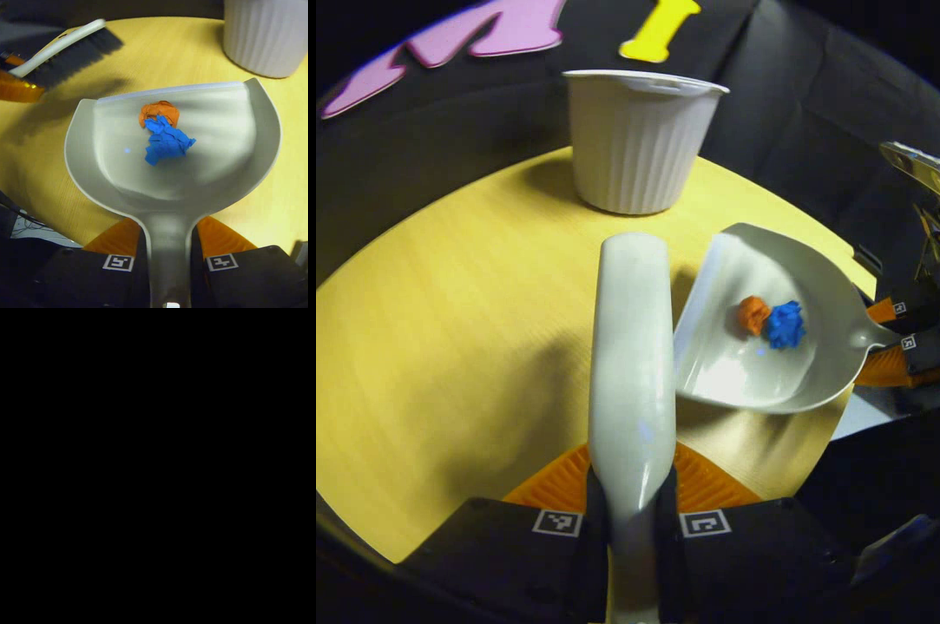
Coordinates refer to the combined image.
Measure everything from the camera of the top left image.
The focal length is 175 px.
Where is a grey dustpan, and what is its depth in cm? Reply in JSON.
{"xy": [223, 153], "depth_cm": 16.4}
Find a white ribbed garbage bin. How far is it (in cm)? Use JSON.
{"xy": [271, 27], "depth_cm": 15.8}
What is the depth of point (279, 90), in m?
0.25
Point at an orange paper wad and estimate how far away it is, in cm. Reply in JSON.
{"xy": [158, 112], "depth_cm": 18.4}
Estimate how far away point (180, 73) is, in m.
0.30
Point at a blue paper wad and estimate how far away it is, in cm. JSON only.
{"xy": [167, 142], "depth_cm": 17.5}
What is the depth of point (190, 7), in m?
0.41
